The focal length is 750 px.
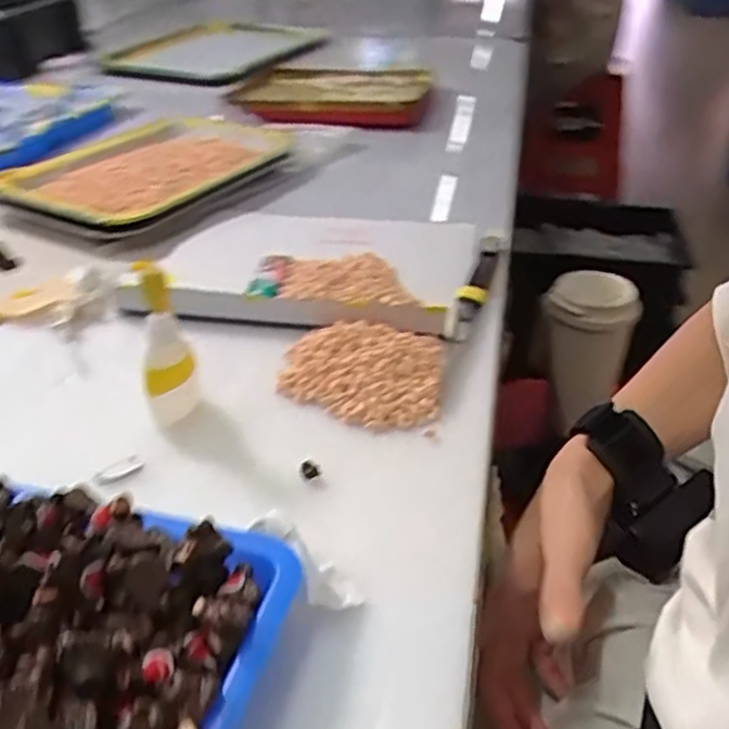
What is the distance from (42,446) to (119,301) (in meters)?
0.110

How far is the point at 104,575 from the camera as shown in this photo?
0.884 ft

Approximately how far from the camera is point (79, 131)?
2.857ft

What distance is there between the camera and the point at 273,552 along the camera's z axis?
31.1 cm

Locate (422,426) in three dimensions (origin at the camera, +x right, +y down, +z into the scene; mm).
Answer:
(32, 35, 419)

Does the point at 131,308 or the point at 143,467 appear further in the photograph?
the point at 131,308

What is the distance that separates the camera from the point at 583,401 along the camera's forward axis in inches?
32.73

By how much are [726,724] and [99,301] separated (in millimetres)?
453

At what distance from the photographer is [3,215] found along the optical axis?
678mm

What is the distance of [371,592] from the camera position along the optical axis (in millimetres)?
325

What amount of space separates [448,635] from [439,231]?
410 mm

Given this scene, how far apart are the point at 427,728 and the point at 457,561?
3.34 inches

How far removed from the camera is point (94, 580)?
10.59 inches

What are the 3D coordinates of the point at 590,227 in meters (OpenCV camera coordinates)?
(0.551, -0.334, 1.836)

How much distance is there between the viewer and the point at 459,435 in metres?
0.415

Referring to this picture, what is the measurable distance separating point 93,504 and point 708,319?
35.8cm

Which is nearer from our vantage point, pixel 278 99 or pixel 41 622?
pixel 41 622

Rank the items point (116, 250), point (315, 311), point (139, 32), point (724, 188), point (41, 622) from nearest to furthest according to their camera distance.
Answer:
point (41, 622) < point (315, 311) < point (116, 250) < point (139, 32) < point (724, 188)

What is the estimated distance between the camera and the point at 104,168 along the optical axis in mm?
743

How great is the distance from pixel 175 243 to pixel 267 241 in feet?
0.288

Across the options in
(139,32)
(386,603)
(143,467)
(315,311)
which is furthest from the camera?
(139,32)

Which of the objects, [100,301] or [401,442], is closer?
[401,442]

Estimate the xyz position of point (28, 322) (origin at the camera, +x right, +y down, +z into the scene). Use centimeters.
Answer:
(-22.8, -2.8, 51.2)
